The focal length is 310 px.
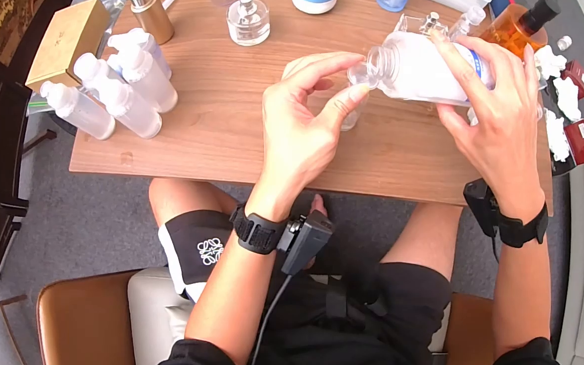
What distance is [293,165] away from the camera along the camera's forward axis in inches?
10.08

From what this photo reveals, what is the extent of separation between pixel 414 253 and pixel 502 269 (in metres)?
0.282

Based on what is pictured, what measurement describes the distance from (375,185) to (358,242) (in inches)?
24.04

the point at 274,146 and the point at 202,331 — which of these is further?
the point at 202,331

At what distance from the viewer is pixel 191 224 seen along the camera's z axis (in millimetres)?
515

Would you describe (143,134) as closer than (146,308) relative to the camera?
Yes

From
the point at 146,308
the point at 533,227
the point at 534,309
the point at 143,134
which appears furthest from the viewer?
the point at 146,308

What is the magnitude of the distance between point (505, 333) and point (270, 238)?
0.315m

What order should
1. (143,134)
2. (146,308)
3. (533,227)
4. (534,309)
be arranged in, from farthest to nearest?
(146,308) → (143,134) → (534,309) → (533,227)

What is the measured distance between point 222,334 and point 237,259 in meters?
0.092

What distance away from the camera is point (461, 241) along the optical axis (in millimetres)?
938

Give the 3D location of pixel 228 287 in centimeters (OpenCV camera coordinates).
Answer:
(-6.7, 10.6, 29.6)

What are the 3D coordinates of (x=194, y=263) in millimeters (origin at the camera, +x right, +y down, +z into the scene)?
(-163, 129, 479)

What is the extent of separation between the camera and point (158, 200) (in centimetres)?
52.9

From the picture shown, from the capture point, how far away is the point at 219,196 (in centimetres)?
54.5

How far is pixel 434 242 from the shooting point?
57.0cm

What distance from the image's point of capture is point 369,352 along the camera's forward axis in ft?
1.257

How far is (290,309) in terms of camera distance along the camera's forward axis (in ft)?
1.481

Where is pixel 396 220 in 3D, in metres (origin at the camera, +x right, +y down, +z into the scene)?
(0.348, 0.122, 0.973)

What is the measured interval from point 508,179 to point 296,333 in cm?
34.5

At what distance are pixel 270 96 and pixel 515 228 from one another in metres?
0.260

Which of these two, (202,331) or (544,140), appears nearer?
(202,331)

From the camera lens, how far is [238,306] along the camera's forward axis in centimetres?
30.1
